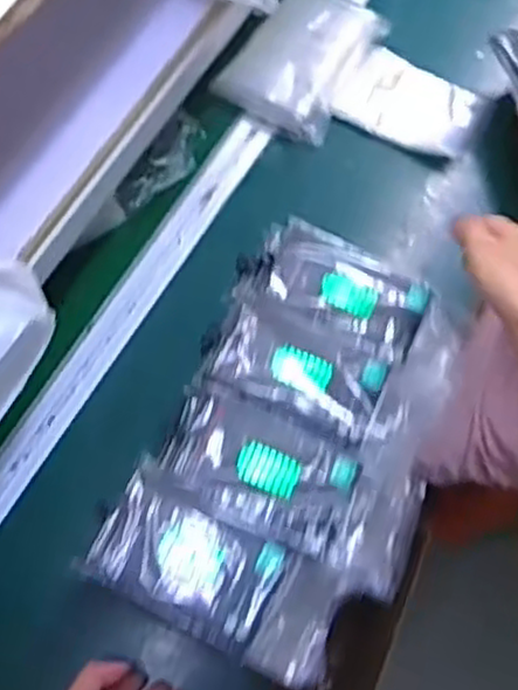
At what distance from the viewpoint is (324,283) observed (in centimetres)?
68.0

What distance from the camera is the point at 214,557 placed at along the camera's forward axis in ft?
1.940

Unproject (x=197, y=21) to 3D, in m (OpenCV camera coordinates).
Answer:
(-0.054, -0.280, 0.712)

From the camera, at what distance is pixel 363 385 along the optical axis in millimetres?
643

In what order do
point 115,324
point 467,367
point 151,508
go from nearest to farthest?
point 151,508 → point 115,324 → point 467,367

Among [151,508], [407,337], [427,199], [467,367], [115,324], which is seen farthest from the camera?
[467,367]

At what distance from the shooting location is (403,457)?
655 millimetres

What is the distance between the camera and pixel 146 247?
0.884 m

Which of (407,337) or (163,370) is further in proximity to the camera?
(163,370)

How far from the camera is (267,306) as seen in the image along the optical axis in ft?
2.151

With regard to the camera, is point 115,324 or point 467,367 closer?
point 115,324

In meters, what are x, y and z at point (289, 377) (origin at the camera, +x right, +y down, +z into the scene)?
(0.024, 0.025, 0.634)

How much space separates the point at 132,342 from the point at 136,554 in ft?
1.014

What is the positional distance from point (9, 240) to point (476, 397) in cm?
63.9

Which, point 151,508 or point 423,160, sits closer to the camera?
point 151,508

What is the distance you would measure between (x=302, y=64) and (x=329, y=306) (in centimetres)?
39.4

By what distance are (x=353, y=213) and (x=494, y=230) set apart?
36.4 cm

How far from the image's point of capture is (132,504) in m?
0.587

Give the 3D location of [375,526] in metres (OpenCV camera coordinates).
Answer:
(0.089, 0.139, 0.620)

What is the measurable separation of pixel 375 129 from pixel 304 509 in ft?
1.667

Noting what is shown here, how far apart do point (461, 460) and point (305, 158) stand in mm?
424

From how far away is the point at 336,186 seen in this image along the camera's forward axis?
94.0 cm

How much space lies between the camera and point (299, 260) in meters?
0.692
